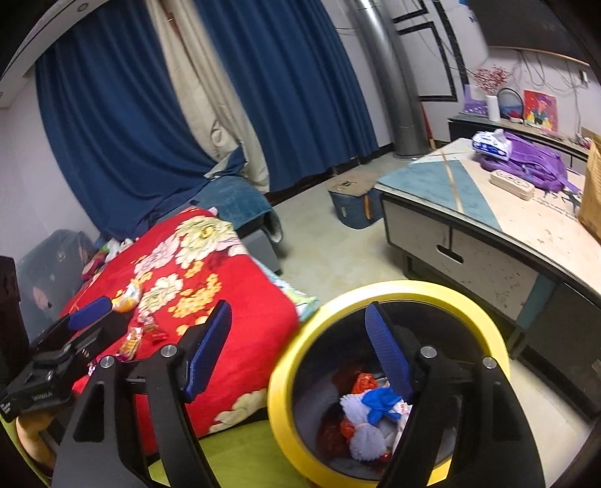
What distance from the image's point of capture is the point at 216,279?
32.7 centimetres

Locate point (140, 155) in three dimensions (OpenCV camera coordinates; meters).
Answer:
(-1.224, -0.705, 1.373)

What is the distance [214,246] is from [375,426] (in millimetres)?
425

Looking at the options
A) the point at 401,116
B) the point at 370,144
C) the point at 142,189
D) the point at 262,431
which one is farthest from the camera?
the point at 370,144

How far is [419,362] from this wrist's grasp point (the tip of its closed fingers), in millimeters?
75

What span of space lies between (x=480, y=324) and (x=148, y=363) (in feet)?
0.981

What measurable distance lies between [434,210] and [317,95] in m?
1.671

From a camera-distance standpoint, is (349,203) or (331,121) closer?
(349,203)

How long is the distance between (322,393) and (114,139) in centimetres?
201.0

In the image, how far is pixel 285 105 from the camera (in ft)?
5.372

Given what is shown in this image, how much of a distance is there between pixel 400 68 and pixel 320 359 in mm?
2246

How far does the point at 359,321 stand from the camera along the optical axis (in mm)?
316

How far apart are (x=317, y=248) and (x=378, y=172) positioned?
1075mm

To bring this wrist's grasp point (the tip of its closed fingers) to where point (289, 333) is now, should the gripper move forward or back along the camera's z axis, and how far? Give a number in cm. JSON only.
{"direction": "forward", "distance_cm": 12.9}

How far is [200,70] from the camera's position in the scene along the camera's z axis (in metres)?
1.243

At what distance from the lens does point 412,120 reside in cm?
171.7

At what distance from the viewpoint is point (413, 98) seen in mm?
1599

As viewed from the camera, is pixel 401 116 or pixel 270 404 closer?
pixel 270 404

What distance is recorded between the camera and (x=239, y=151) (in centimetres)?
154.1

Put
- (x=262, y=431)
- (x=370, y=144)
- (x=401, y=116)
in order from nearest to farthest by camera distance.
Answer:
(x=262, y=431) < (x=401, y=116) < (x=370, y=144)

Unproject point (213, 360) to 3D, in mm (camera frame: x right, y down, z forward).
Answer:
(-37, 50, 87)

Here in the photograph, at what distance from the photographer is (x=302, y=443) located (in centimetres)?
17.4

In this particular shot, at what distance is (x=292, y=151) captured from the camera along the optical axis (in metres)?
1.855

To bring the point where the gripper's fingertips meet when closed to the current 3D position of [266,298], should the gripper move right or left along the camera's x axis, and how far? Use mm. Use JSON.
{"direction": "left", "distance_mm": 39}

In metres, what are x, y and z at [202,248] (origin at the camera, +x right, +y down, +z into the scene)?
(-0.184, 0.003, 0.412)

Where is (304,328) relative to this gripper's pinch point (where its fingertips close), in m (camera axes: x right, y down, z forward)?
(0.006, 0.069, 0.155)

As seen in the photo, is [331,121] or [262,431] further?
[331,121]
